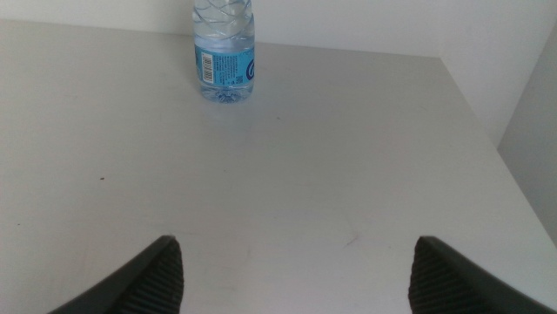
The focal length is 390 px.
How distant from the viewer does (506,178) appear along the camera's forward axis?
0.378 meters

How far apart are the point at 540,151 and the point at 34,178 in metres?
0.667

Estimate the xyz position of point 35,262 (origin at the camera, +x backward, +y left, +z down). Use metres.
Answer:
(-0.267, 0.160, 0.070)

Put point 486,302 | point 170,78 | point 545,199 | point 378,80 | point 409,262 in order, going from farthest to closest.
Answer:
point 545,199 > point 378,80 > point 170,78 > point 409,262 > point 486,302

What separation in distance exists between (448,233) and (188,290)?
20.5cm

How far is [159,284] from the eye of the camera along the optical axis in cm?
9.9

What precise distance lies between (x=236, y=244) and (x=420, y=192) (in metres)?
0.175

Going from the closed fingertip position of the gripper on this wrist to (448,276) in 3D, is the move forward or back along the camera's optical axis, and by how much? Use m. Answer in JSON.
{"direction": "back", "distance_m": 0.024}

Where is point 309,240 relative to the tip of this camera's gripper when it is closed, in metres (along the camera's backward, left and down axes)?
(-0.179, -0.021, 0.030)

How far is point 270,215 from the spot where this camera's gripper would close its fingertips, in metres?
0.200

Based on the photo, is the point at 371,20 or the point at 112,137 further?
the point at 371,20

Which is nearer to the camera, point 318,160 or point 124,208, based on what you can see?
point 124,208

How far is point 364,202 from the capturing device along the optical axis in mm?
337

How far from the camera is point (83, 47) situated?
572 millimetres

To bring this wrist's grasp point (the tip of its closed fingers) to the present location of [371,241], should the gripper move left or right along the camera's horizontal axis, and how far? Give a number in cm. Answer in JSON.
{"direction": "right", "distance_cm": 6.8}

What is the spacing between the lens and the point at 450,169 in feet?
1.263

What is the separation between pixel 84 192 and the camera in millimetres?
326

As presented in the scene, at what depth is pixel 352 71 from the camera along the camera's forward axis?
1.854 ft

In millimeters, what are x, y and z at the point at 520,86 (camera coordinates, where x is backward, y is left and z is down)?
(-650, -407, -118)

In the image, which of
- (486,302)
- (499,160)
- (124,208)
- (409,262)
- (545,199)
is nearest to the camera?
(486,302)

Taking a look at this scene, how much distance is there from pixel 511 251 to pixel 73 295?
12.28 inches

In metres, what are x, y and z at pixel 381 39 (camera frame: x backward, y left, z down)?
(-0.609, -0.168, -0.184)

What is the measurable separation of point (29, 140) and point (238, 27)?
0.772 feet

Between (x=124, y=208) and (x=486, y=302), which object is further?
(x=124, y=208)

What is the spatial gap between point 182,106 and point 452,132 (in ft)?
1.009

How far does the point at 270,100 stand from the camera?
479 millimetres

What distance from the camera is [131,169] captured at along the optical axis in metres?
0.354
